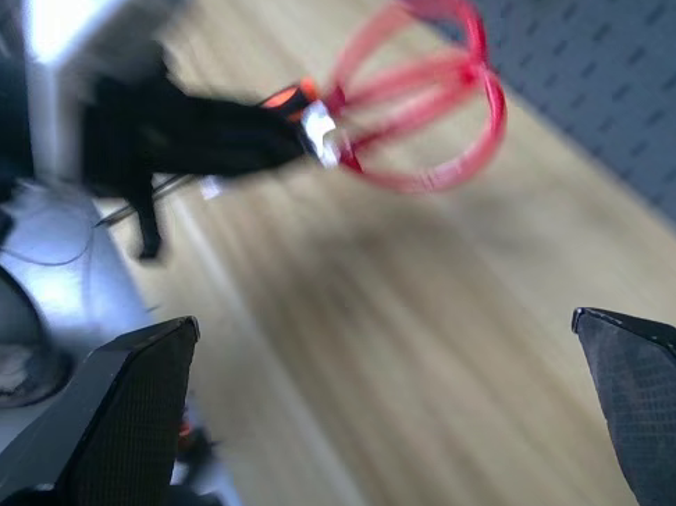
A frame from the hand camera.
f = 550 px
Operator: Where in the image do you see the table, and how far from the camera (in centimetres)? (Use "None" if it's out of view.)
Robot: [456, 370], 29.2 cm
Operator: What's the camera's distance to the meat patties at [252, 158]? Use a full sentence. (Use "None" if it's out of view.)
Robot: None
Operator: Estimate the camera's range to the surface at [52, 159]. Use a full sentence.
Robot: The surface at [52, 159] is at a depth of 20.5 cm.
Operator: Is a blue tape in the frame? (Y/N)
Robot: N
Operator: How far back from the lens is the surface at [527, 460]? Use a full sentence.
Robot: The depth of the surface at [527, 460] is 26.6 cm.
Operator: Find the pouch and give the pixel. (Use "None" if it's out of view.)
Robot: None
